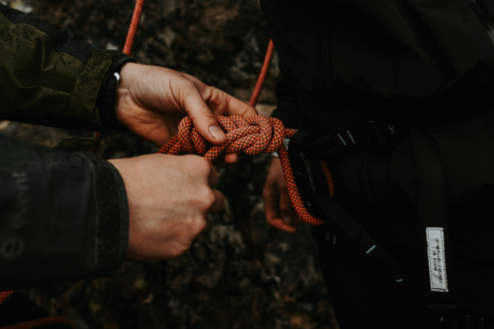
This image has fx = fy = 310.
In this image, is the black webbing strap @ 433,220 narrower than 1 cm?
no
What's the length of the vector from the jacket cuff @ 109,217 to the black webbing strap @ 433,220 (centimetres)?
29.1 cm
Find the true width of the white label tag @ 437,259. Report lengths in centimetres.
1.6 cm
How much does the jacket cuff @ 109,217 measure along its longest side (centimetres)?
9.4 cm
